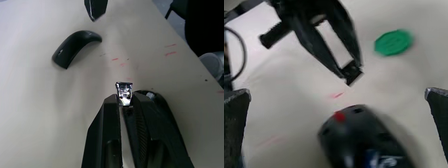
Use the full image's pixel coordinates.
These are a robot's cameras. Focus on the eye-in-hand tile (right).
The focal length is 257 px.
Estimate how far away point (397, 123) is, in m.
0.24
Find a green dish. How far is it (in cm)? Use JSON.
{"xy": [391, 42], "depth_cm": 31.7}
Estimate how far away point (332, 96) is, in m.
0.30
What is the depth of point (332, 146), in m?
0.22
